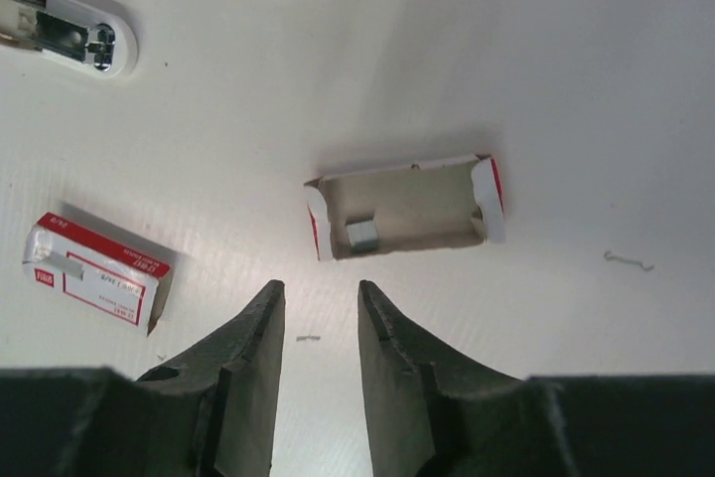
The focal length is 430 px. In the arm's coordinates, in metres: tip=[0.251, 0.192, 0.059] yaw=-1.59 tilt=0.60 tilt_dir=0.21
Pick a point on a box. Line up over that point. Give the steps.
Box: pixel (422, 206)
Where the gripper would land: (336, 246)
Gap right in the image ≈ 0.037 m
Gap up in the image ≈ 0.018 m
Image right, in the arm's axes = (cos(yaw), sin(yaw)) = (cos(-1.59), sin(-1.59)) = (-0.019, -1.000)
Image up, in the arm's axes = (-sin(yaw), cos(yaw)) = (1.000, -0.019)
Move = gap right × image right + gap up × image up = 0.037 × (-0.019, -1.000) + 0.018 × (1.000, -0.019) = (0.017, -0.037) m
Goal = tip + move = (0.251, 0.192) + (0.017, -0.037) = (0.268, 0.155) m
Length of the move = √(0.017² + (-0.037)²) = 0.041 m
Lined up to begin with (within 0.02 m)? 0.041 ≥ 0.02, so no
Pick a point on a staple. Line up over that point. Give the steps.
Staple: pixel (610, 255)
Where the gripper would land: (336, 246)
Gap right in the image ≈ 0.119 m
Gap up in the image ≈ -0.002 m
Image right, in the arm's axes = (cos(yaw), sin(yaw)) = (cos(-1.59), sin(-1.59)) = (-0.019, -1.000)
Image up, in the arm's axes = (-sin(yaw), cos(yaw)) = (1.000, -0.019)
Move = gap right × image right + gap up × image up = 0.119 × (-0.019, -1.000) + (-0.002) × (1.000, -0.019) = (-0.004, -0.119) m
Goal = tip + move = (0.251, 0.192) + (-0.004, -0.119) = (0.247, 0.073) m
Length of the move = √((-0.004)² + (-0.119)²) = 0.119 m
Lined up to begin with (within 0.02 m)? 0.119 ≥ 0.02, so no
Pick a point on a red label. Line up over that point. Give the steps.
Red label: pixel (115, 250)
Where the gripper would land: (336, 246)
Gap right in the image ≈ -0.108 m
Gap up in the image ≈ -0.007 m
Image right, in the arm's axes = (cos(yaw), sin(yaw)) = (cos(-1.59), sin(-1.59)) = (-0.019, -1.000)
Image up, in the arm's axes = (-sin(yaw), cos(yaw)) = (1.000, -0.019)
Move = gap right × image right + gap up × image up = -0.108 × (-0.019, -1.000) + (-0.007) × (1.000, -0.019) = (-0.005, 0.108) m
Goal = tip + move = (0.251, 0.192) + (-0.005, 0.108) = (0.246, 0.300) m
Length of the move = √((-0.005)² + 0.108²) = 0.108 m
Lined up to begin with (within 0.02 m)? 0.108 ≥ 0.02, so no
